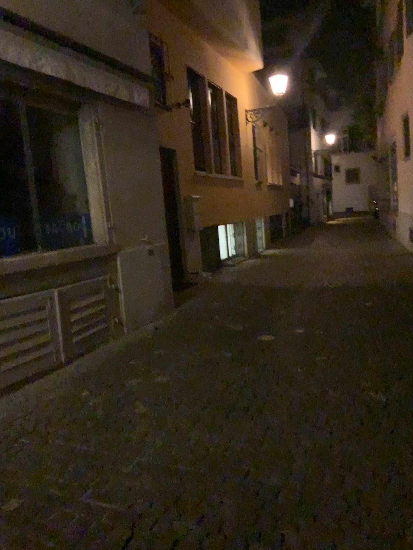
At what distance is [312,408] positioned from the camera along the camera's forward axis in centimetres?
334

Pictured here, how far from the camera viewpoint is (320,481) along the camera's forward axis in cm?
249

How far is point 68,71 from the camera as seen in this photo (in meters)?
4.36

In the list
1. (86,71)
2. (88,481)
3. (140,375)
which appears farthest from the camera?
(86,71)

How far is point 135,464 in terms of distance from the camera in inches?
107

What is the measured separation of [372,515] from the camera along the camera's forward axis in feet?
7.21

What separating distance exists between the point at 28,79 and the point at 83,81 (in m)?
0.60

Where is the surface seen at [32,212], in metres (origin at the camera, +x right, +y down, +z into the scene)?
(-1.68, -0.55, 4.45)

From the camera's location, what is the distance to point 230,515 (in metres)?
2.24

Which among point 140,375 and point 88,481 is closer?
point 88,481

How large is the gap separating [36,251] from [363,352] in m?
3.26

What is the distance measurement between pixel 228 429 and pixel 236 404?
395 mm

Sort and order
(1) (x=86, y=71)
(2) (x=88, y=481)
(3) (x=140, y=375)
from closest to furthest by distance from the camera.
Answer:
(2) (x=88, y=481)
(3) (x=140, y=375)
(1) (x=86, y=71)

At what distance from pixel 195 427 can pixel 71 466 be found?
84cm

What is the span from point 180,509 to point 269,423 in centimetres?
102

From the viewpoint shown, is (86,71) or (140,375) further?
(86,71)

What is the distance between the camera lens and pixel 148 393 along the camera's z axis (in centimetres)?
371

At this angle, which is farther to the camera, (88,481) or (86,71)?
(86,71)

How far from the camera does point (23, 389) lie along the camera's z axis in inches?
152

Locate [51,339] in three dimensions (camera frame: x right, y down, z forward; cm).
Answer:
(-146, 67, 433)

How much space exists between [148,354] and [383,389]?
88.4 inches

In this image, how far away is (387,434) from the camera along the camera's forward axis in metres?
2.94

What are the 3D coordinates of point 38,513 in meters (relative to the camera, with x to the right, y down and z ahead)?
(-0.84, 1.24, 2.31)
